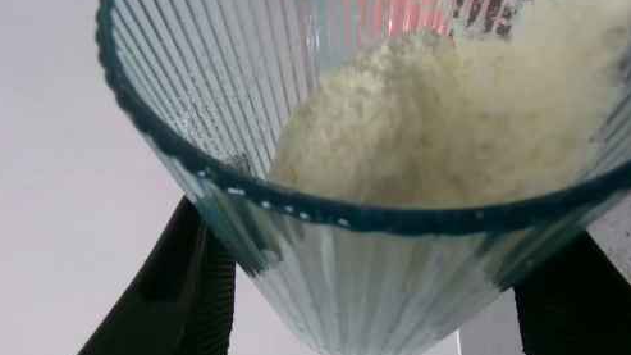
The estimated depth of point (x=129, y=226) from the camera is 19.2 in.
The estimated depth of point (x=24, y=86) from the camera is 16.9 in.
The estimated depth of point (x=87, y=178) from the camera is 18.4 in.
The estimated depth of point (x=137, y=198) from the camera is 19.0 in.
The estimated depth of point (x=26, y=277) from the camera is 18.6 in.
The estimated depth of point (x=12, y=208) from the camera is 17.8 in.
